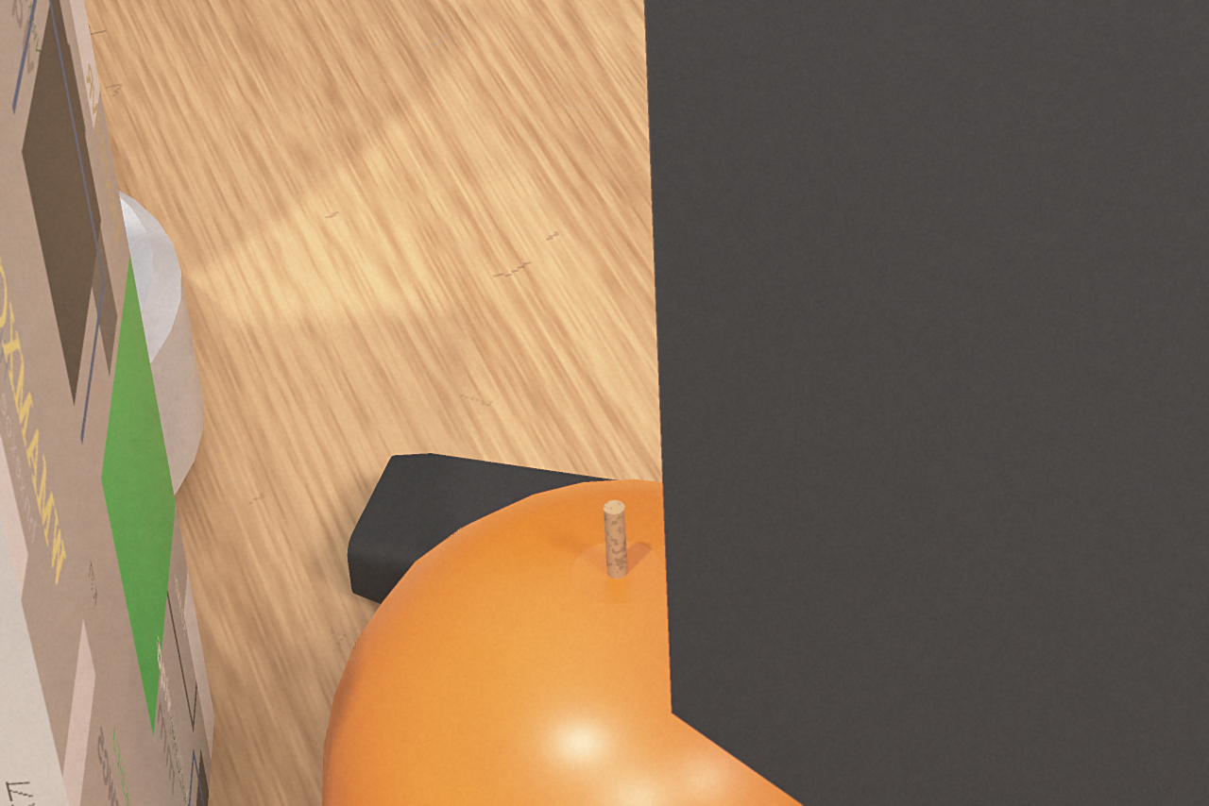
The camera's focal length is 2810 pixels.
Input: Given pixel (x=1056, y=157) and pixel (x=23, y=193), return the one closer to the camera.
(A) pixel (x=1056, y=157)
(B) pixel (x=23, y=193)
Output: (A) pixel (x=1056, y=157)
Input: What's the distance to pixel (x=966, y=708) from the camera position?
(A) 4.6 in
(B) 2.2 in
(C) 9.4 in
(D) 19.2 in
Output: (C) 9.4 in
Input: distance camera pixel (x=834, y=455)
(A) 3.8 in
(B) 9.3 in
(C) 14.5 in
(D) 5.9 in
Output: (B) 9.3 in
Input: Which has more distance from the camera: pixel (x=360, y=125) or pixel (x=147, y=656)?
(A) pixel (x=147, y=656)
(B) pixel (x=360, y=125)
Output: (B) pixel (x=360, y=125)
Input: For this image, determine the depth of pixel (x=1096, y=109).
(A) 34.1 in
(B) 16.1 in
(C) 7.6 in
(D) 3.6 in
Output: (C) 7.6 in
